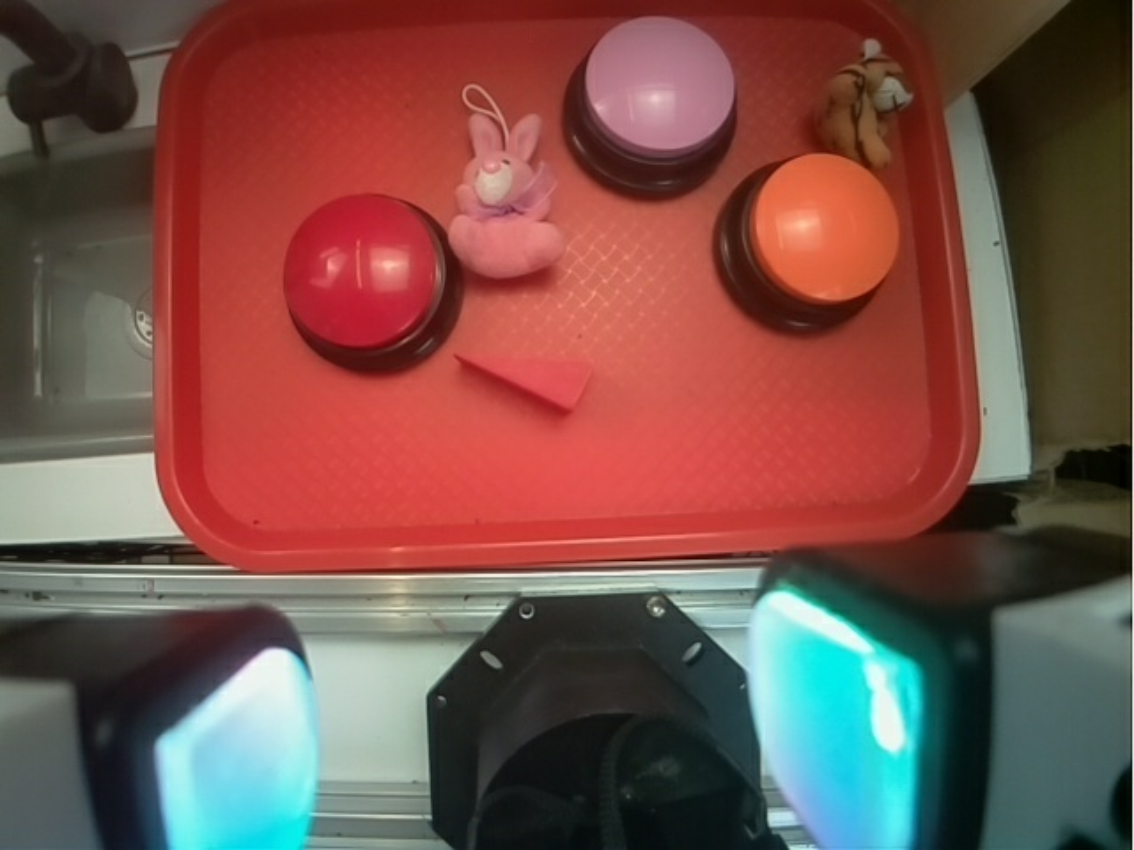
Prompt: How far is the red tray from where the picture was taken (meters)? Round it.
Response: Around 0.30 m.

Prompt: Can you estimate how far the pink plush at (505, 208) is from the pink button at (660, 89) (meters)? Round it.
Response: Around 0.09 m.

Prompt: Give your best guess for how wide the red button at (365, 275) is. Answer in meters. Round it.
Response: Around 0.08 m.

Prompt: Estimate depth: the red button at (365, 275). Answer in meters. Round it.
Response: Around 0.27 m.

